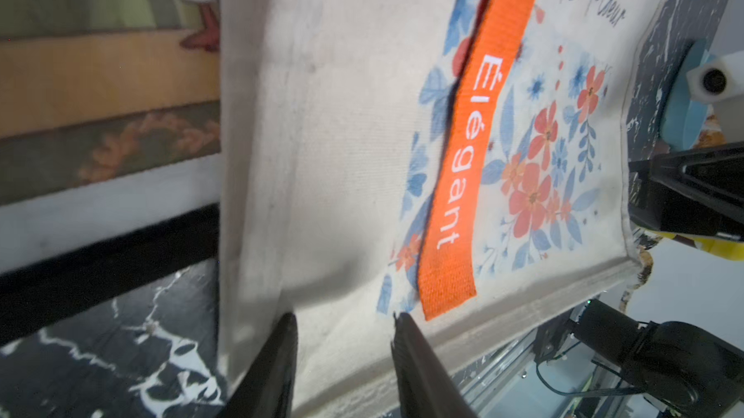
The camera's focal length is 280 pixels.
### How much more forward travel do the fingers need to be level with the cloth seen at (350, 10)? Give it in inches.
0.8

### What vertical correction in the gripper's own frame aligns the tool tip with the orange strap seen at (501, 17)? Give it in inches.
3.5 up

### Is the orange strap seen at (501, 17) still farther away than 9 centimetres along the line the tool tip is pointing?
No.

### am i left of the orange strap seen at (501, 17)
Yes.

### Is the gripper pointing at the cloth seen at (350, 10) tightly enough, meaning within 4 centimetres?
No.

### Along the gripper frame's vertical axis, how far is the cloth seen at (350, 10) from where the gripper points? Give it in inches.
3.6 up

